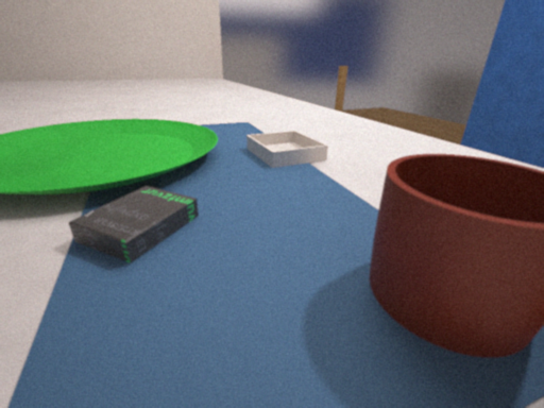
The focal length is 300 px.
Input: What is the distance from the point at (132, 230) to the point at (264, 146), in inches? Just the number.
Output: 6.9
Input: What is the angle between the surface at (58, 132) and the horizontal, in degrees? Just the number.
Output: 27
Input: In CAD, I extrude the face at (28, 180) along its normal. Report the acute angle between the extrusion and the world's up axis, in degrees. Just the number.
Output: 0
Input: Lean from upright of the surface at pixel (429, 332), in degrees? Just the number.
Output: 5
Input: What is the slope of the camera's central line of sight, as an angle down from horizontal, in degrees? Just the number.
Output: 27
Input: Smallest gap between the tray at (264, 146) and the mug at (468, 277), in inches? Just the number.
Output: 5.8
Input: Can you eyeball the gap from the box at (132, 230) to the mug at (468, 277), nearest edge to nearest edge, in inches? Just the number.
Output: 4.5
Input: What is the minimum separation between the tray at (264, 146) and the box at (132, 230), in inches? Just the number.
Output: 4.4
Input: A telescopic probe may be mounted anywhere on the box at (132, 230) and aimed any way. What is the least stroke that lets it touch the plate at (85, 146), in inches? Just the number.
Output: 0.5
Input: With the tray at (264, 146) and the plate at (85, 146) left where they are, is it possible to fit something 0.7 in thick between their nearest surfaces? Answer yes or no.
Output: Yes.
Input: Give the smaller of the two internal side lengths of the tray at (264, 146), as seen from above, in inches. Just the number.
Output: 2.4
